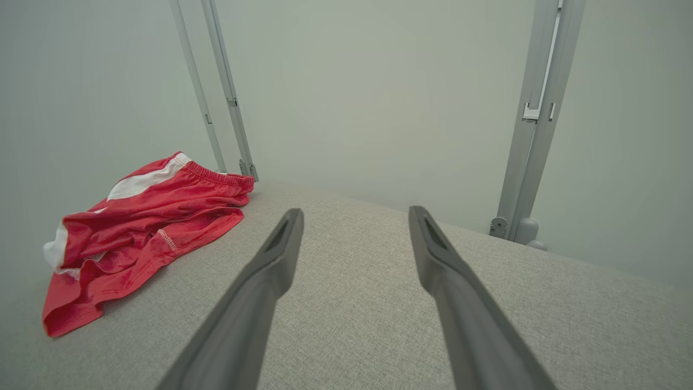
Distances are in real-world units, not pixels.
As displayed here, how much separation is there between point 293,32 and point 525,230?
0.818m

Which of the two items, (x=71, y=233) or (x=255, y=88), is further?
(x=255, y=88)

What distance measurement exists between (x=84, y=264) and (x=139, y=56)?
2.386 feet

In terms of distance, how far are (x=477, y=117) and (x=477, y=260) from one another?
37.6cm

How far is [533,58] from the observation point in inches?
19.19

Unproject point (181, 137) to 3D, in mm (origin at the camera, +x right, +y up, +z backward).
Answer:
(-580, 199, -925)

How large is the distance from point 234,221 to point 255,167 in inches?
30.96

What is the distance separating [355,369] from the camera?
0.217 meters

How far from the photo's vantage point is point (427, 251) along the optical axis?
8.5 centimetres

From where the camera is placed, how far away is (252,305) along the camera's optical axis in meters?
0.069

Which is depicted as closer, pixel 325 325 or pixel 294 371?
pixel 294 371

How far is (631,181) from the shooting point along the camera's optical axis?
47.5 cm

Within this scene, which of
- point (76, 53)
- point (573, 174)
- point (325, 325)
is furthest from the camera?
point (76, 53)

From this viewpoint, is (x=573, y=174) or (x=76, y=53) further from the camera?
(x=76, y=53)

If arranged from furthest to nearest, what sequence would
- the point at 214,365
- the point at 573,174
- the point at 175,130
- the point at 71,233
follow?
1. the point at 175,130
2. the point at 573,174
3. the point at 71,233
4. the point at 214,365

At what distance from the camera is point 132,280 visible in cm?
32.3

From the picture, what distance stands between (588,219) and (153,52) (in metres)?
1.227

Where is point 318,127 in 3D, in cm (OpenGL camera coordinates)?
(-9.4, 21.8, -86.9)

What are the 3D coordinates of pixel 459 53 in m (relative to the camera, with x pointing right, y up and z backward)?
(0.235, 0.294, -0.552)

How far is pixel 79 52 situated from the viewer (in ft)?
2.174

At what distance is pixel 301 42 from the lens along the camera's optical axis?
2.551 ft

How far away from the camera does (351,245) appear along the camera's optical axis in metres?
0.365

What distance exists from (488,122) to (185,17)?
3.204ft
